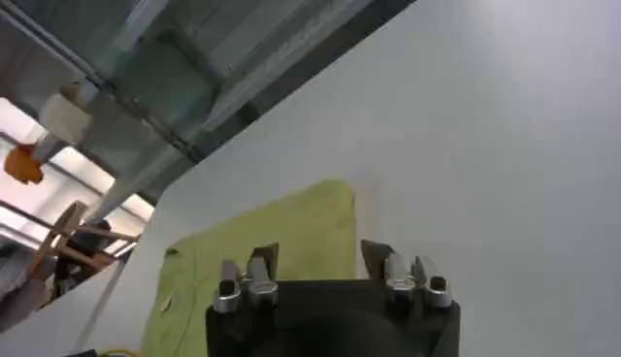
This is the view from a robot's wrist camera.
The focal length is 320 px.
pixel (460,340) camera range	17 centimetres
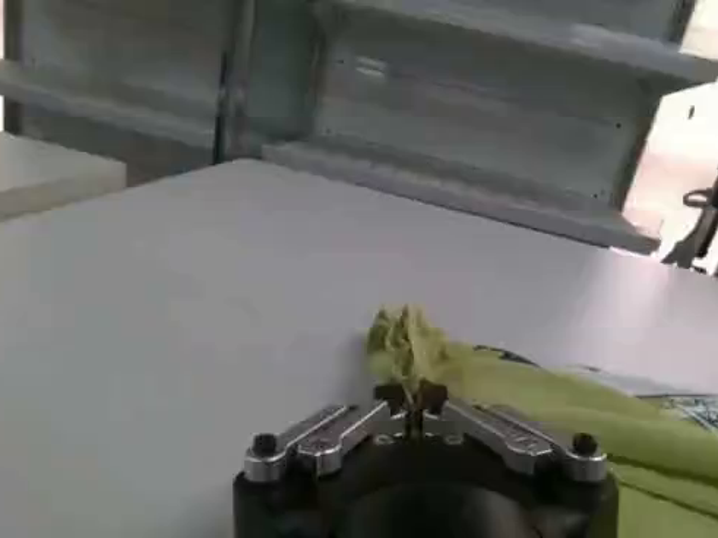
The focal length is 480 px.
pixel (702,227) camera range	90 centimetres
